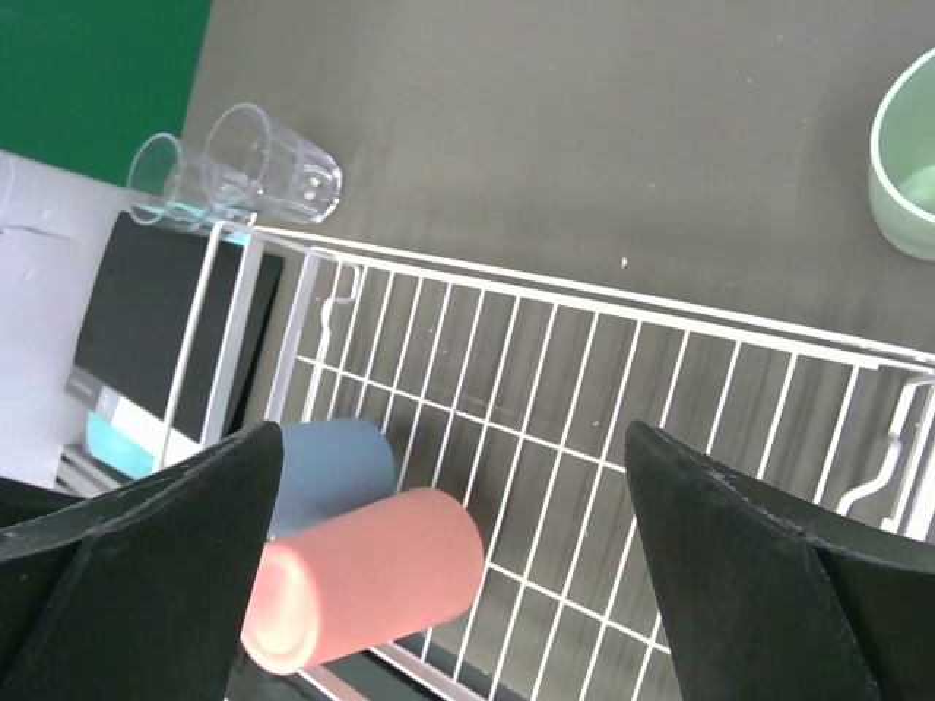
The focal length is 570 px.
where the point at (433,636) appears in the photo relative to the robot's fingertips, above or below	below
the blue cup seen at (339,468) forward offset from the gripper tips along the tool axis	10 cm
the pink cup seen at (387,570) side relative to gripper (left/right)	left
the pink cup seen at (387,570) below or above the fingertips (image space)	below
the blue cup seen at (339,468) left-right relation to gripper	left
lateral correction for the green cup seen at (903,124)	right: 20 cm
